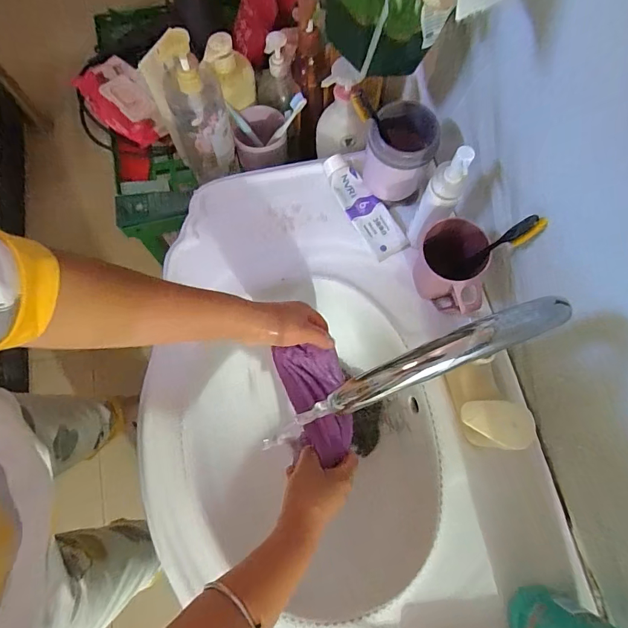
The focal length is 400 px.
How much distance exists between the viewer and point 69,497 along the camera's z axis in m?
0.96

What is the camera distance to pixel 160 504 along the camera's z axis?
50.4 centimetres

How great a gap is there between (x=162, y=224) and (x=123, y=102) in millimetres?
269

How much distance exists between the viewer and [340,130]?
23.97 inches

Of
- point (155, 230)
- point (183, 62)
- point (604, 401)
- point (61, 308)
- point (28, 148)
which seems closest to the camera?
point (61, 308)

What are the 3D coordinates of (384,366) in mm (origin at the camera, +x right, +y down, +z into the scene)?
(46, 34, 259)

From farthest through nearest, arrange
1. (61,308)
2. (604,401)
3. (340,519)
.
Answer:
(340,519)
(604,401)
(61,308)

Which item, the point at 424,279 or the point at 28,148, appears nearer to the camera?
the point at 424,279

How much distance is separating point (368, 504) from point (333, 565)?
9.2cm

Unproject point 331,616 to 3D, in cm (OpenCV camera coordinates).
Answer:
(2.0, 34.4, 45.5)

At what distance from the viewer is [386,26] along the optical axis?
16.10 inches

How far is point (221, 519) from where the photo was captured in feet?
1.75

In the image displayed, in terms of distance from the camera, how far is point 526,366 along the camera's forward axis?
1.592 feet

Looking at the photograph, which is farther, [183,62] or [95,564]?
[95,564]

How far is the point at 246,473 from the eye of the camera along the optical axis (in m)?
0.58

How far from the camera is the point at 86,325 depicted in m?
0.35

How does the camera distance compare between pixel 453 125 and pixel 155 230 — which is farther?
pixel 155 230

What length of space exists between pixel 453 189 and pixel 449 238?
0.05m

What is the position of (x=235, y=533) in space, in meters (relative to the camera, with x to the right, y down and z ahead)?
(-0.104, 0.292, 0.531)

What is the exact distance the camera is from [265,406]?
24.58 inches

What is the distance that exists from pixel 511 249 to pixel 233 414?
0.43 metres

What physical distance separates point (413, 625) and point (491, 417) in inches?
9.80

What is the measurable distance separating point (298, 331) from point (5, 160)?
5.587ft
